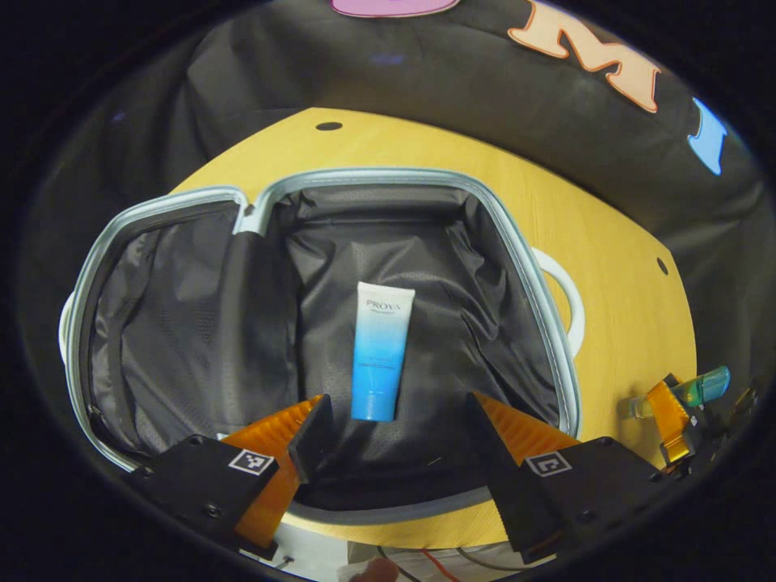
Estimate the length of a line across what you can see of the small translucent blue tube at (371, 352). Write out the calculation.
True span ≈ 3.8 cm
Endpoints: (354, 350), (404, 357)
Apparent span = √((404 - 354)² + (357 - 350)²) = 50 px
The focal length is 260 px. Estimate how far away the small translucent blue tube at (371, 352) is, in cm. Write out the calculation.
Depth = focal length × true span / apparent span = 260 × 3.8 / 50 = 19.8 cm
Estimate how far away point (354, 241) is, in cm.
24.3
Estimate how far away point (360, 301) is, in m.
0.214
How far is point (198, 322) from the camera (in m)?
0.147
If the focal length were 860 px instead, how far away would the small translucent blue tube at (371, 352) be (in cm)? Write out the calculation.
Depth = focal length × true span / apparent span = 860 × 3.8 / 50 = 65.4 cm
